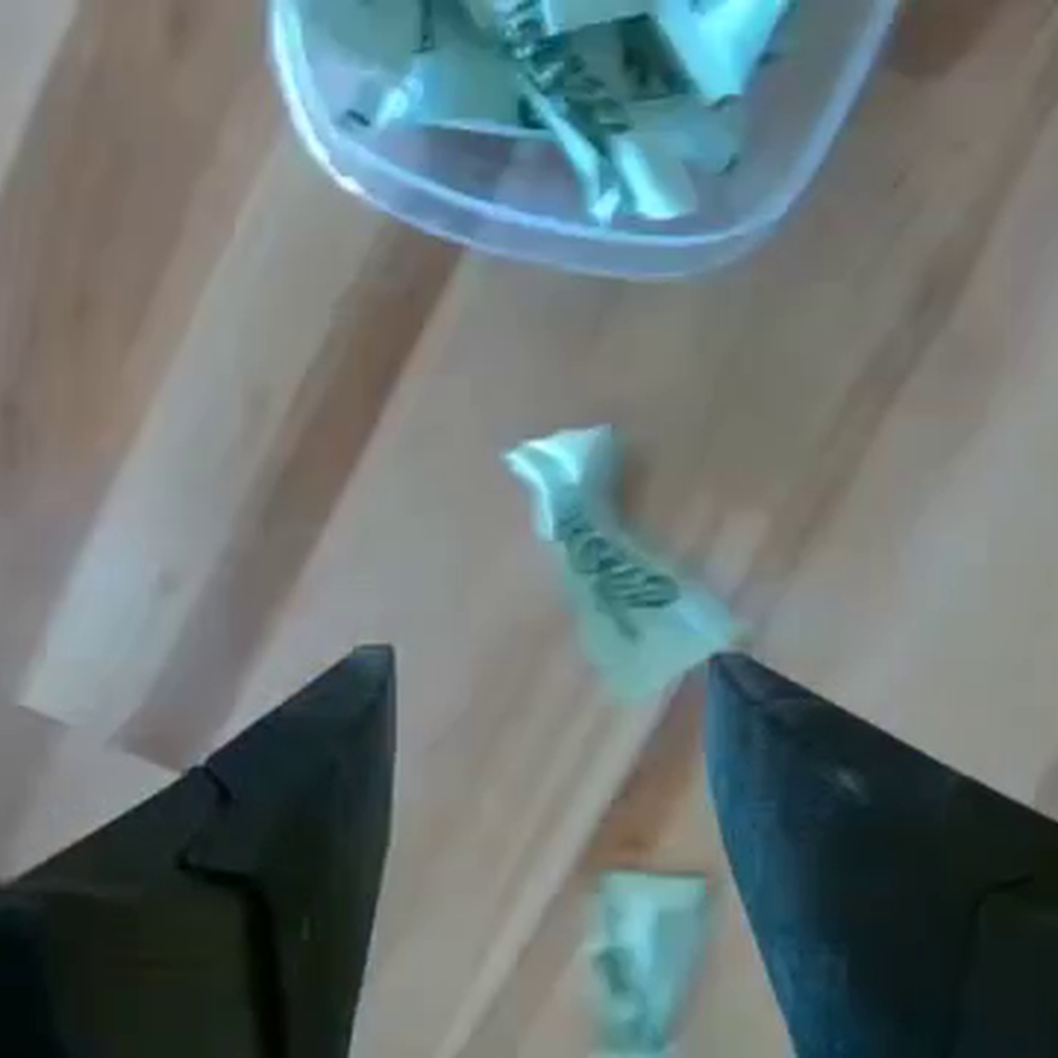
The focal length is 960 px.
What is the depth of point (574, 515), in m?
0.21
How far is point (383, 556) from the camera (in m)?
0.21
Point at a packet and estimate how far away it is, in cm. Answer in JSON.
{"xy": [656, 627], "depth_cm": 21.5}
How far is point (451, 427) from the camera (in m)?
0.20
